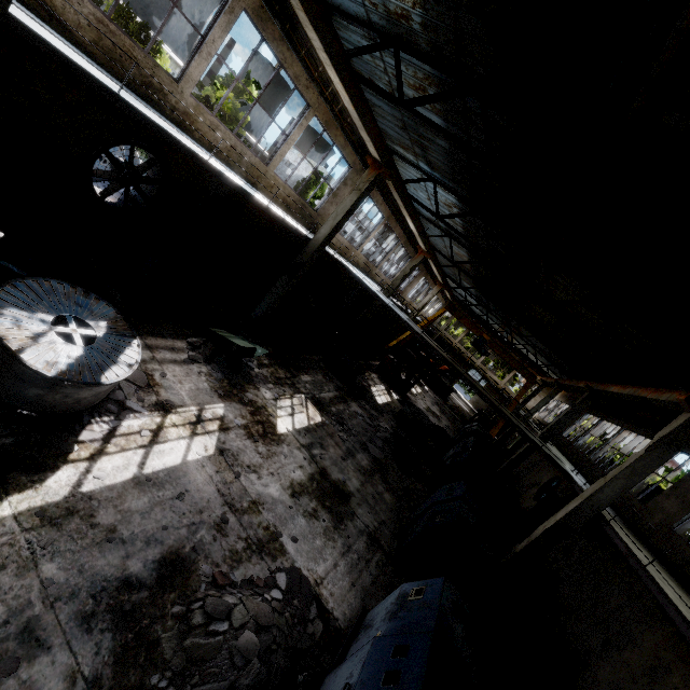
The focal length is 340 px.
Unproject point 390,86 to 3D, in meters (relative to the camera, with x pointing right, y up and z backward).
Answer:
(1.51, 8.53, -11.40)

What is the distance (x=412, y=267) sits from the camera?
22.3 meters

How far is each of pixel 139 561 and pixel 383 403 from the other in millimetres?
14395

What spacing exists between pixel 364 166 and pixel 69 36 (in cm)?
1176

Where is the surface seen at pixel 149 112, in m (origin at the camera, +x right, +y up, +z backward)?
(-4.47, 5.31, -7.89)

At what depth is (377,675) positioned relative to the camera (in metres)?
4.16

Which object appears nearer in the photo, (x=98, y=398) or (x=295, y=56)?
(x=98, y=398)

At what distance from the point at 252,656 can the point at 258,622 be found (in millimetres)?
354

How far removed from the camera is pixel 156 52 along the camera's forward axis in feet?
68.7

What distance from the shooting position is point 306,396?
12.2m

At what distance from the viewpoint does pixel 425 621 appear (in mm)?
4996

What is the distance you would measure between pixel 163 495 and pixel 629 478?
447 inches

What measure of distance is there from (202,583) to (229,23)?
41.6 feet

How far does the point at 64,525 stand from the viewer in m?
4.29

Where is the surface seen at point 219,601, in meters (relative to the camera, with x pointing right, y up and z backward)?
(-1.67, -3.41, -4.59)

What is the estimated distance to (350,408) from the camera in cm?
1436

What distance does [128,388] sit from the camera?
22.1 ft

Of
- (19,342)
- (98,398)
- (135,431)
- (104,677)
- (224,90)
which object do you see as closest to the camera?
(104,677)

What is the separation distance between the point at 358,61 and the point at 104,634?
1519 cm

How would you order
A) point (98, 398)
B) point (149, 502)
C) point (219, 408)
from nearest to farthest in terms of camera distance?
1. point (149, 502)
2. point (98, 398)
3. point (219, 408)

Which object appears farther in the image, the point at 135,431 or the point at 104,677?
the point at 135,431

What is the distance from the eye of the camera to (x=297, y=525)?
705cm

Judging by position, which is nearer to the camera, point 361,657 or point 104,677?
point 104,677
